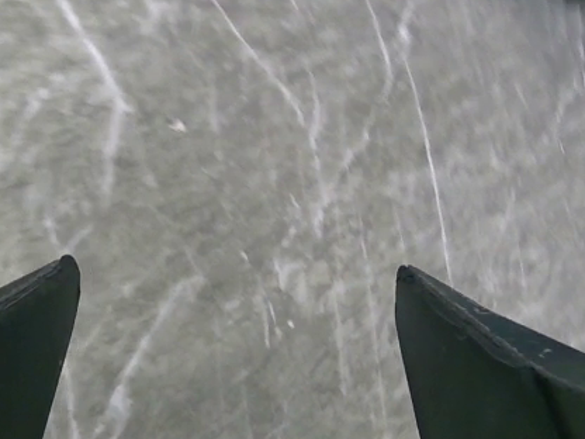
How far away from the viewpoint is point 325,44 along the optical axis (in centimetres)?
45.6

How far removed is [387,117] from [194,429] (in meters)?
0.28

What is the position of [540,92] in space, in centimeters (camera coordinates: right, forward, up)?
(23.9, 54.3, 12.3)

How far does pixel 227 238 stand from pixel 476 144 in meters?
0.25

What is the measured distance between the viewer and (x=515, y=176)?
498 mm

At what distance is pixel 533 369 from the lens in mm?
82

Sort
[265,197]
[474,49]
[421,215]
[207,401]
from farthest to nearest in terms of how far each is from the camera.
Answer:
[474,49], [421,215], [265,197], [207,401]

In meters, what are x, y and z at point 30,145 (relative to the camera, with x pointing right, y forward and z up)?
(-0.168, 0.340, 0.047)

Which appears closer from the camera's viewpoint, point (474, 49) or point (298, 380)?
point (298, 380)

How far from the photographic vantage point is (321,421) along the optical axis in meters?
0.37

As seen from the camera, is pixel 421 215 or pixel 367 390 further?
pixel 421 215

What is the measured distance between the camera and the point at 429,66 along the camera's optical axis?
1.626ft

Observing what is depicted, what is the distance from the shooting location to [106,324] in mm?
329

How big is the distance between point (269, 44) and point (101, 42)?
130 mm

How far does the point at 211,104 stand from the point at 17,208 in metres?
0.15

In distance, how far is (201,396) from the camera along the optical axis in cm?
34.0

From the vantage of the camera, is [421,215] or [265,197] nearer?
[265,197]

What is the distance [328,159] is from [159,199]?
0.14 metres

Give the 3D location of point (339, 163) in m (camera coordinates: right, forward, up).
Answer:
(0.036, 0.428, 0.043)

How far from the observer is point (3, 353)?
103 mm

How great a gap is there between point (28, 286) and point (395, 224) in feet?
1.13

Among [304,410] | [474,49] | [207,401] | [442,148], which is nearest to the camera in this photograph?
[207,401]

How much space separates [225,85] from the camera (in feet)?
1.34
